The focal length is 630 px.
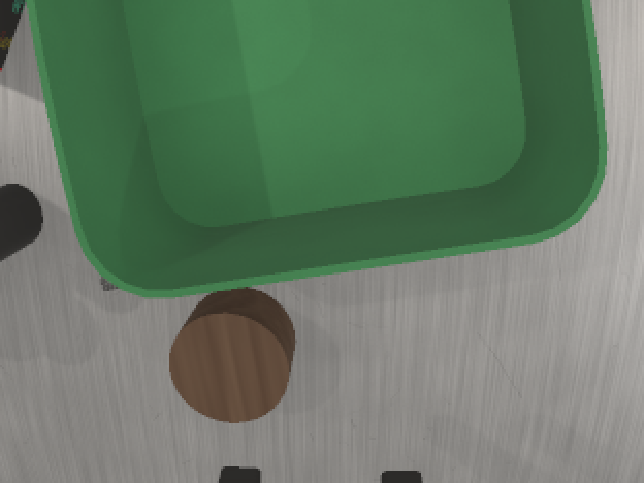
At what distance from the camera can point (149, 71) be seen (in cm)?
21.3

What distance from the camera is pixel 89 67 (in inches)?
6.82

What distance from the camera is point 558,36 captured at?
159 millimetres

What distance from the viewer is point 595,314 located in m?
0.232

